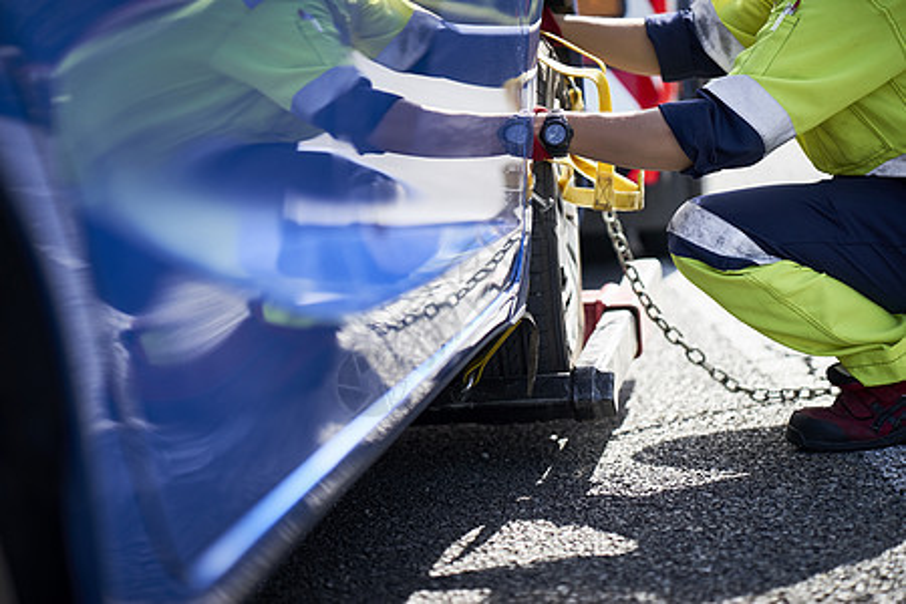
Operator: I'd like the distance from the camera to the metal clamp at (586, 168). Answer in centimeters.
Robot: The camera is 269.8 centimeters from the metal clamp at (586, 168).
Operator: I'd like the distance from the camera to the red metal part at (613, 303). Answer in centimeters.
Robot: The camera is 293.8 centimeters from the red metal part at (613, 303).
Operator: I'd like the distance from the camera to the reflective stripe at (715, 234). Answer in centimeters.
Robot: The camera is 261.1 centimeters from the reflective stripe at (715, 234).
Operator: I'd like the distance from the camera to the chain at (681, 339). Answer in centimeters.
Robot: The camera is 286.9 centimeters from the chain at (681, 339).
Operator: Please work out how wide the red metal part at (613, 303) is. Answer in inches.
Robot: 4.7 inches
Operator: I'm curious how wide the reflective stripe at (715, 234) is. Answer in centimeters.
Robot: Around 5.4 centimeters across.
